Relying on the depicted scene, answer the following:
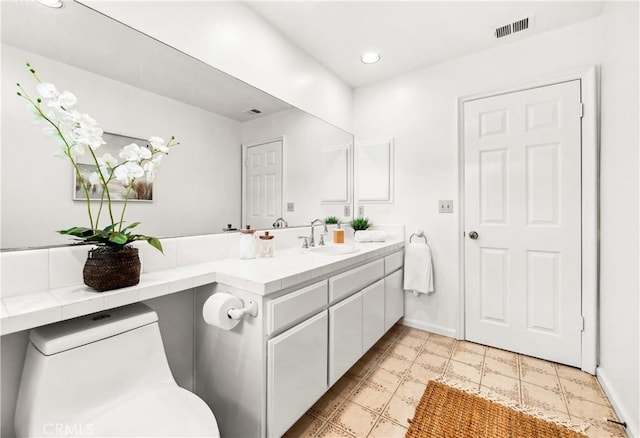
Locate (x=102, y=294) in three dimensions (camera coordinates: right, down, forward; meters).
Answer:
(-0.75, 0.26, 0.97)

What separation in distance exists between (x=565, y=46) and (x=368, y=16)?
4.59 feet

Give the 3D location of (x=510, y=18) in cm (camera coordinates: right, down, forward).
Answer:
(128, -134, 189)

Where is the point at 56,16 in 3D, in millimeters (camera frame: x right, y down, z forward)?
(-998, -767, 1069)

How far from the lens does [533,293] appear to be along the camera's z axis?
211 cm

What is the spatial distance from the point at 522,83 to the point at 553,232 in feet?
3.69

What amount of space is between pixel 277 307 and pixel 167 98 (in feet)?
3.75

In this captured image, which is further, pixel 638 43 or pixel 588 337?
pixel 588 337

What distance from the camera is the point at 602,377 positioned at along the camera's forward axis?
69.4 inches

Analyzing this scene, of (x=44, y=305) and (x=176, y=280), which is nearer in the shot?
(x=44, y=305)

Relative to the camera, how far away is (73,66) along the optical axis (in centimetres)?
110

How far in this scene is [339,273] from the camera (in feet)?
5.31

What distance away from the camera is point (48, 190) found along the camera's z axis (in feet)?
3.40

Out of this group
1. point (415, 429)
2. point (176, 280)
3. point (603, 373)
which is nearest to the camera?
point (176, 280)

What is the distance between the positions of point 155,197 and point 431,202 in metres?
2.09

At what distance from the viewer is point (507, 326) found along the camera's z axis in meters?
2.20

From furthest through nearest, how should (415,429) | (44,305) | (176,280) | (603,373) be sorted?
(603,373) > (415,429) > (176,280) > (44,305)

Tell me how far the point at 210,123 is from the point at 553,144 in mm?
2316

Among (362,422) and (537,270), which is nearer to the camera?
(362,422)

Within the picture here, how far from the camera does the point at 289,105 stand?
2.08 metres

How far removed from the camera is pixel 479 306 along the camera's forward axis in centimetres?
231

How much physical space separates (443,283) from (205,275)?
78.7 inches

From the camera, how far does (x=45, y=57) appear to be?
1030 millimetres
